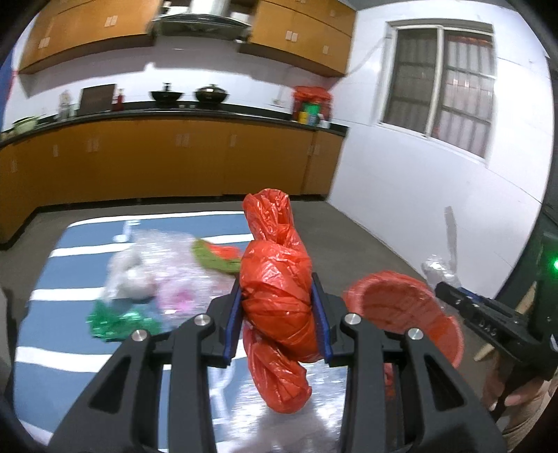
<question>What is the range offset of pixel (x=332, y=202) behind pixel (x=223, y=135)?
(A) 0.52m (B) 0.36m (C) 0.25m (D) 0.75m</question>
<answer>D</answer>
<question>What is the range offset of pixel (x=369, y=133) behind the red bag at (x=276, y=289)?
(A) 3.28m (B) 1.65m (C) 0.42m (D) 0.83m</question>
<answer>B</answer>
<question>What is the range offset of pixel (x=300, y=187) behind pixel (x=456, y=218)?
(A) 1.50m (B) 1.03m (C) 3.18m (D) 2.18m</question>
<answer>B</answer>
